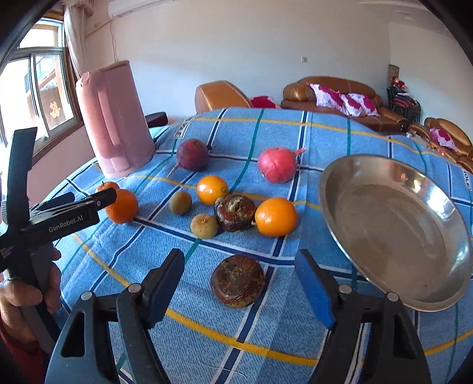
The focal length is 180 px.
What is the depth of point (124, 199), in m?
0.20
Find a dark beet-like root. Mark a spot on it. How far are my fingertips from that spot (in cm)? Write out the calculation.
Where the fingertips would meet: at (240, 253), depth ≈ 12.9 cm
Dark beet-like root: at (193, 154), depth ≈ 25.6 cm
Forward = object depth - fingertip depth = 25.6 - 12.9 = 12.7 cm
Right of the fingertips ≈ -6.8 cm
Down from the fingertips ≈ -10.8 cm
Distance = √(forward² + right² + down²) = √(12.7² + (-6.8)² + (-10.8)²) = 18.0 cm
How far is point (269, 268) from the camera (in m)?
0.15
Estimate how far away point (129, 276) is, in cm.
14.9
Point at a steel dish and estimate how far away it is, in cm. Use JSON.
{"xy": [334, 189], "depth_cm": 19.2}
